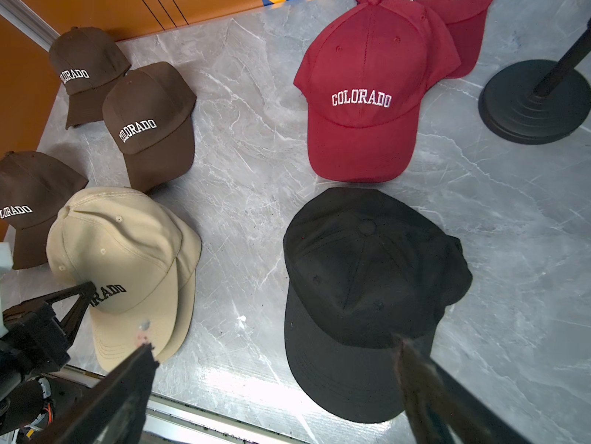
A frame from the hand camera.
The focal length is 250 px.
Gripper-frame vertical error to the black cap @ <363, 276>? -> Shift 72 mm down.
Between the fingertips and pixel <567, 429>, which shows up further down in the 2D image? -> Pixel <567, 429> is further down in the 2D image.
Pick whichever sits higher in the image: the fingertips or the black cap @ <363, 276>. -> In the image, the black cap @ <363, 276> appears higher than the fingertips.
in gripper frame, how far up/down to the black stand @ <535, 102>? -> You'd move 67 mm up.
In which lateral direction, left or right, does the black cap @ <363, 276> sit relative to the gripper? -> For the black cap @ <363, 276>, it's right.
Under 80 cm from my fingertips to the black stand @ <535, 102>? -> yes
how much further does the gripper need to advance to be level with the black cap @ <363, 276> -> About 134 mm along the axis.
